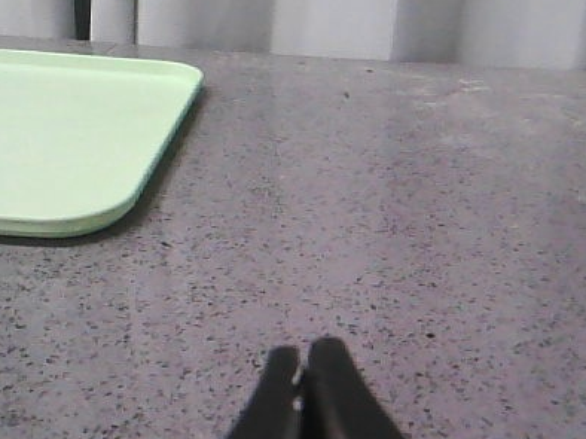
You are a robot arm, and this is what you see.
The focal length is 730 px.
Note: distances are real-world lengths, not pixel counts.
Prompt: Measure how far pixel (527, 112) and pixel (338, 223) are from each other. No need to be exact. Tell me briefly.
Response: Straight-line distance, pixel (527, 112) to pixel (338, 223): 236mm.

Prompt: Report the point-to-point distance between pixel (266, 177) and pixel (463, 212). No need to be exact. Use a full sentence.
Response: The estimated distance from pixel (463, 212) to pixel (266, 177) is 106mm.

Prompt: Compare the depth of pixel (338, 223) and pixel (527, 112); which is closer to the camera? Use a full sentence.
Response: Looking at pixel (338, 223) and pixel (527, 112), what sits nearer the lens is pixel (338, 223).

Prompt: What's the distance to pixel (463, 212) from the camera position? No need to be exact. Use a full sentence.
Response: Pixel (463, 212) sits 373mm from the camera.

